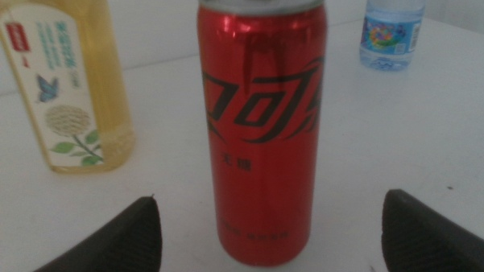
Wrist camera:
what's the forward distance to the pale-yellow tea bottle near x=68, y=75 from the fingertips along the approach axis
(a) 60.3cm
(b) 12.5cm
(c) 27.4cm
(b)
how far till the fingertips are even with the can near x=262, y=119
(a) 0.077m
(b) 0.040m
(b)
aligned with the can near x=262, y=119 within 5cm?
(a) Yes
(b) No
(a)
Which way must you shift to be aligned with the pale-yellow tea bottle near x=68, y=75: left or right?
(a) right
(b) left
(b)
